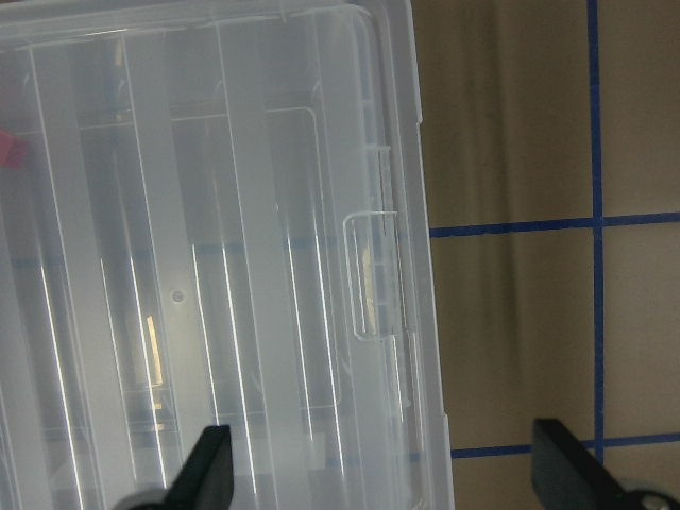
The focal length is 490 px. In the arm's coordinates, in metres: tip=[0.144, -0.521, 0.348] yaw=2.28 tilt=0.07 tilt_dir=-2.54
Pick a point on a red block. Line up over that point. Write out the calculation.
Red block: pixel (13, 148)
Where the gripper would land: (352, 297)
Gap right in the picture ≈ -0.299 m
Gap up in the picture ≈ 0.150 m
Picture right, in the arm's axes = (cos(yaw), sin(yaw)) = (cos(2.28), sin(2.28)) = (-0.651, 0.759)
Picture up, in the arm's axes = (-sin(yaw), cos(yaw)) = (-0.759, -0.651)
Move = gap right * picture right + gap up * picture up = -0.299 * (-0.651, 0.759) + 0.150 * (-0.759, -0.651) = (0.081, -0.325) m
Goal = tip + move = (0.144, -0.521) + (0.081, -0.325) = (0.225, -0.846) m
Length of the move = sqrt(0.081^2 + (-0.325)^2) = 0.335 m
Lined up to begin with (within 0.02 m)? 0.335 >= 0.02, so no
